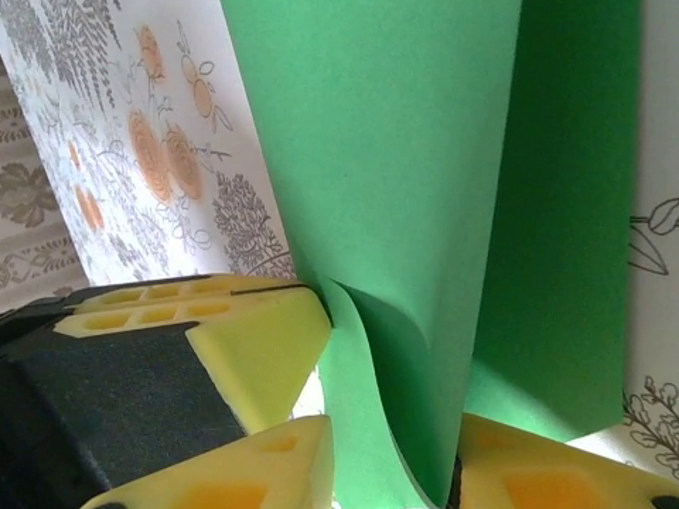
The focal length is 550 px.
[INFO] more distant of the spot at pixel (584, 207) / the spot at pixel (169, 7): the spot at pixel (169, 7)
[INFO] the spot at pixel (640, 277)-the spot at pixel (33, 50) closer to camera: the spot at pixel (640, 277)
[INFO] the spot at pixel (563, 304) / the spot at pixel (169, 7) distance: 0.145 m
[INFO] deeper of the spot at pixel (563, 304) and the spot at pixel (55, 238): the spot at pixel (55, 238)
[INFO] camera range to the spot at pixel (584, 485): 0.068 m
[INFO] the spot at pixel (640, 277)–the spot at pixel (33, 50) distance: 0.400 m
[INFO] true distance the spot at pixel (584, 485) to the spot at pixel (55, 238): 0.639 m
